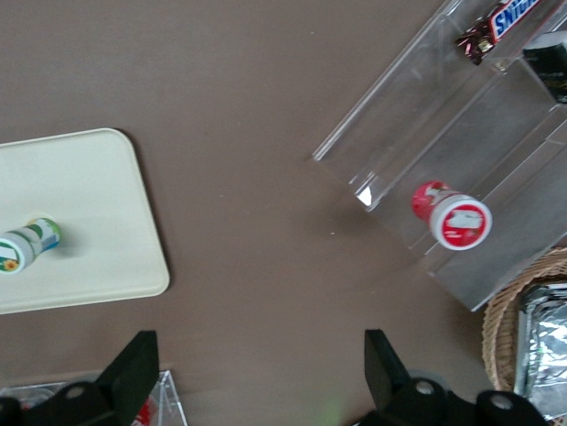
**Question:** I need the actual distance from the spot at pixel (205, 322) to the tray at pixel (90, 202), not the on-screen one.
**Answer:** About 10 inches, straight-line.

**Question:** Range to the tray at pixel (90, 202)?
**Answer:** Roughly 21 inches.

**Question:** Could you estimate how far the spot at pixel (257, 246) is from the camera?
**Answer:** 22 inches or so.

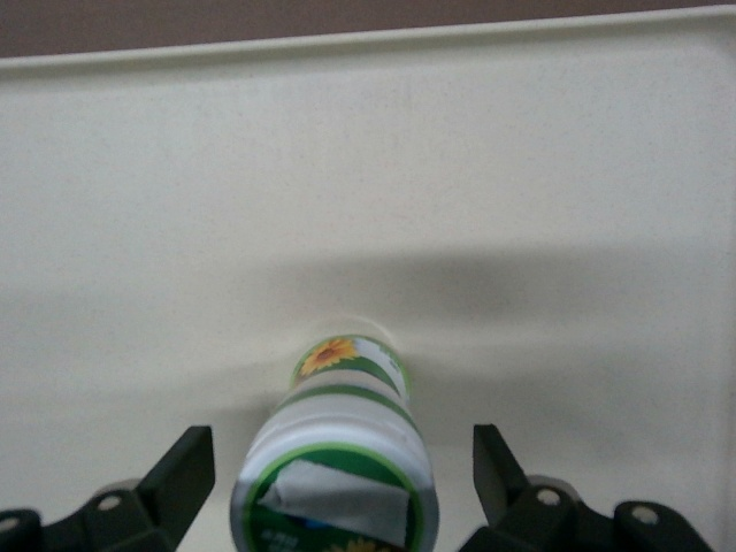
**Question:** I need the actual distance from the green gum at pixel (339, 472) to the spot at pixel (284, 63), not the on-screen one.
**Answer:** About 6 inches, straight-line.

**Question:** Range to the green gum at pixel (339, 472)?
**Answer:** Roughly 4 inches.

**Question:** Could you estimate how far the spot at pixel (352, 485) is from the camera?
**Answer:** 4 inches or so.

